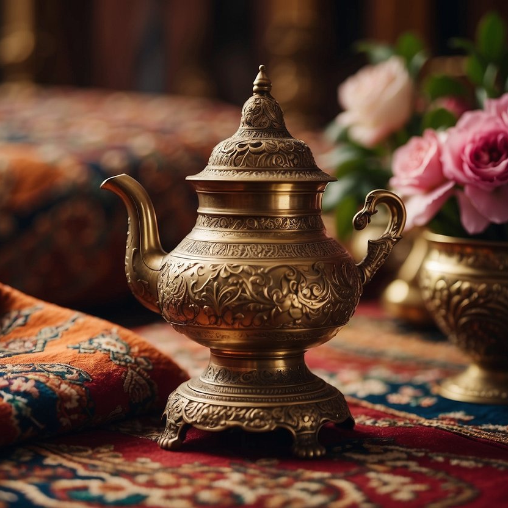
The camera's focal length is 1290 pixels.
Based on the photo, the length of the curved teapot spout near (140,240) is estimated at 0.09m.
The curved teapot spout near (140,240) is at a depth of 0.87m.
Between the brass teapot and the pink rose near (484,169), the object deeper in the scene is the pink rose.
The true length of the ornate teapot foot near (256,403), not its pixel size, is 0.11m.
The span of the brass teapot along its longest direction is 0.23m.
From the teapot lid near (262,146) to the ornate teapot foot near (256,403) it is 0.16m.
